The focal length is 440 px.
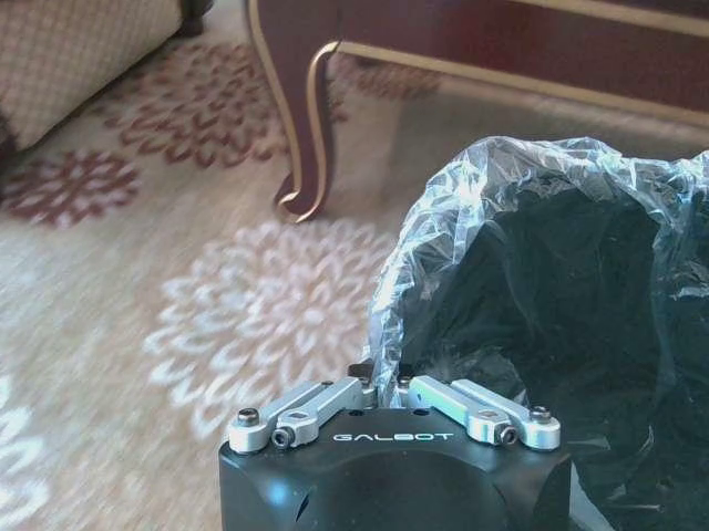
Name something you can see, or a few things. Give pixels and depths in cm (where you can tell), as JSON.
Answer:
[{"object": "crinkled liner", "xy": [465, 211]}, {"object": "curved table leg", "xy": [305, 133], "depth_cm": 66.8}]

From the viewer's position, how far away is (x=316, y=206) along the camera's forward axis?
0.776 metres

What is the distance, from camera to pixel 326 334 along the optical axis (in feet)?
2.138

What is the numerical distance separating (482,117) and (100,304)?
94.5 cm

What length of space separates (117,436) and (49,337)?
0.185 m

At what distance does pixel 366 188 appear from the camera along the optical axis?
0.894 m

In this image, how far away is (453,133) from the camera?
3.414 ft

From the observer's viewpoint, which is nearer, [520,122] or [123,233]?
[123,233]

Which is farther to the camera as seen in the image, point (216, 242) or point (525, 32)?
point (216, 242)

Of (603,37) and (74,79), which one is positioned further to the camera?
(74,79)

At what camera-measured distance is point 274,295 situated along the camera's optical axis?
0.692 m

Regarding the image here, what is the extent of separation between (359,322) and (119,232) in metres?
0.435

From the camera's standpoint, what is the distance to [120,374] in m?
0.573

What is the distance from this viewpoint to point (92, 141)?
34.71 inches

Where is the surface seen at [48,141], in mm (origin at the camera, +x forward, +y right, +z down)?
(856, -609, -259)

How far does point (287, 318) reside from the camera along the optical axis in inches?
26.22

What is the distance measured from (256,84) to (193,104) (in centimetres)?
17.0

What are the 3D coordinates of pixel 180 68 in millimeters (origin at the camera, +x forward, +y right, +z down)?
(1096, -444, -516)
